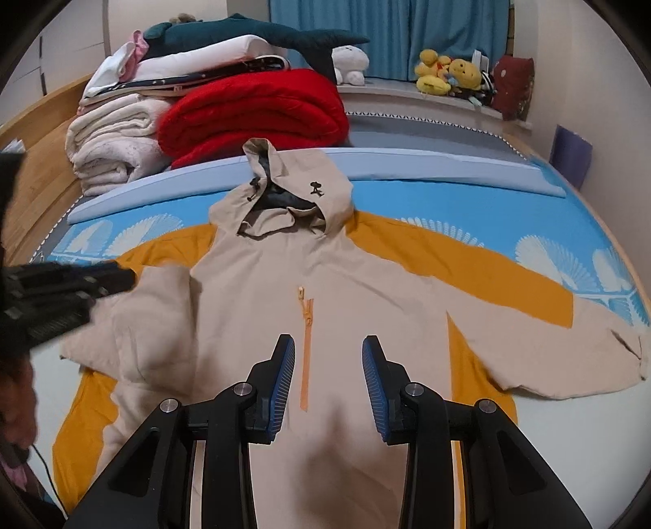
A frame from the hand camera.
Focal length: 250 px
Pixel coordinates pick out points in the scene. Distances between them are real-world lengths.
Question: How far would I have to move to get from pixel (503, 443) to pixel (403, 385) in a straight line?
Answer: About 4.2 cm

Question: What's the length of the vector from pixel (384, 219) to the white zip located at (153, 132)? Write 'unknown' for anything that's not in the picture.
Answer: unknown

